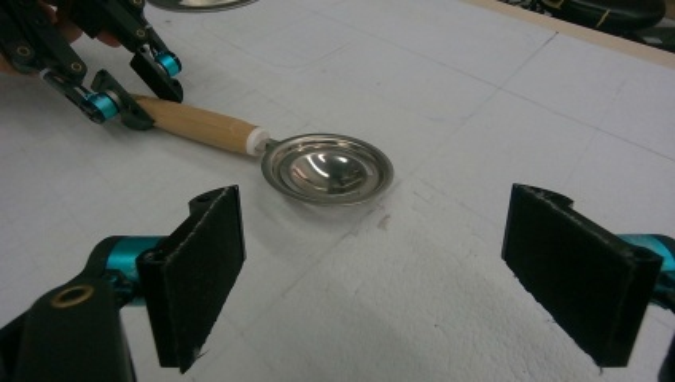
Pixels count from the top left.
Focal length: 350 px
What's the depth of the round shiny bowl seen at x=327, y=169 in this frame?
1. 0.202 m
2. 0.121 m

1

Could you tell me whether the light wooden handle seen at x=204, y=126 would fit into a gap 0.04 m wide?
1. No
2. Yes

2

